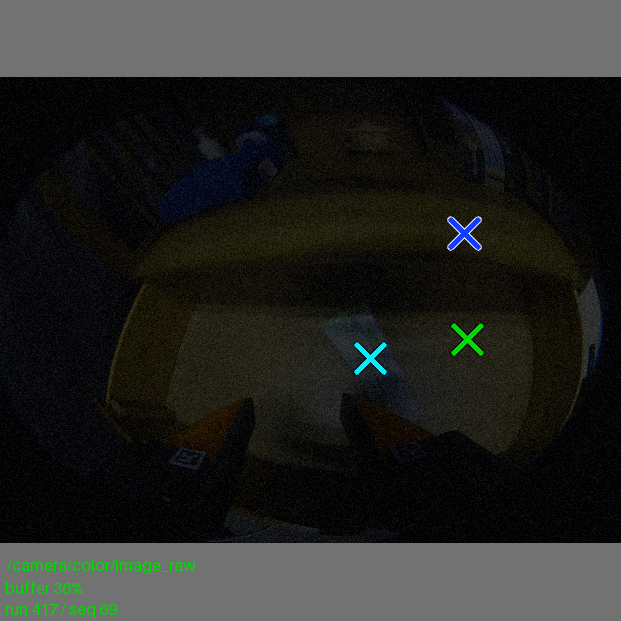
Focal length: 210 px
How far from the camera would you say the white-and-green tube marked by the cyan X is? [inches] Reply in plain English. As far as I can tell, the white-and-green tube marked by the cyan X is 8.9 inches from the camera.
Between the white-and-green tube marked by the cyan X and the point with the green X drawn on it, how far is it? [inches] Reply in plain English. Straight-line distance, the point with the green X drawn on it to the white-and-green tube marked by the cyan X: 5.2 inches.
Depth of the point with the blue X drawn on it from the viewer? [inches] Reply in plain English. The point with the blue X drawn on it is at a depth of 5.4 inches.
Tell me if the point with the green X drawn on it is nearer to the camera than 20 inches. yes
